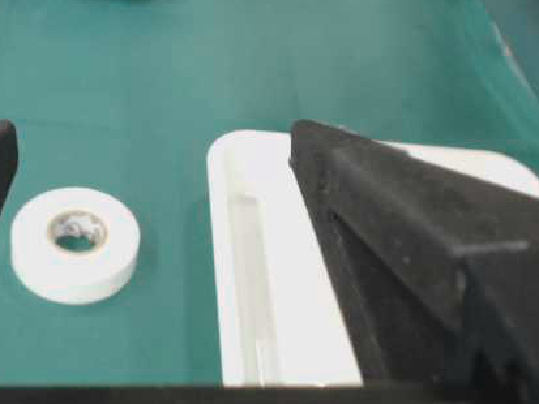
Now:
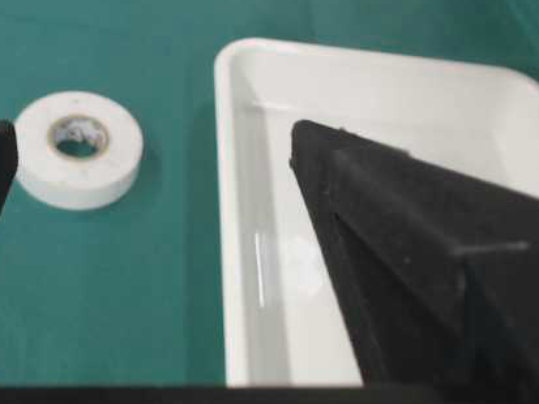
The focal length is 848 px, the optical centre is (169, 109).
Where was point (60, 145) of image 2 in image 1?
[59, 240]
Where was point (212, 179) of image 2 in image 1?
[208, 269]
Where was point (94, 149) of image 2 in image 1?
[92, 243]
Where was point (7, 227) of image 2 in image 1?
[7, 323]
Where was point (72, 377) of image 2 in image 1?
out of view
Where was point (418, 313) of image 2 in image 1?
on the gripper
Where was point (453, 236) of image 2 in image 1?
on the gripper
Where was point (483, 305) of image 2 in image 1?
on the gripper
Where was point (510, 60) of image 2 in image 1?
[495, 145]
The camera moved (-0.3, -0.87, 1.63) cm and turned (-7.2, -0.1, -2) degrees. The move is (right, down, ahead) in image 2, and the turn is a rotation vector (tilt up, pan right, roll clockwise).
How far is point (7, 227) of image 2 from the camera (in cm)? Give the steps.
In image 1: (7, 323)
Lens distortion: small
Without the rotation = (7, 323) rotated by (7.2, 0.1, 2) degrees = (7, 207)
Parallax in y = 207 - 227 = -20 px
Pixels from centre = 207 - 109 = 98 px
Depth = (focal length * move down - pixels from centre * move ahead) / parallax = (848 * (-0.87) - 98 * 1.63) / (-20) = (-737.76 - 159.74) / (-20) = -897.5 / (-20) = 44.9 cm
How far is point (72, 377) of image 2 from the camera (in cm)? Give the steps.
In image 1: out of view, so can't triangulate
Depth: about 39.8 cm
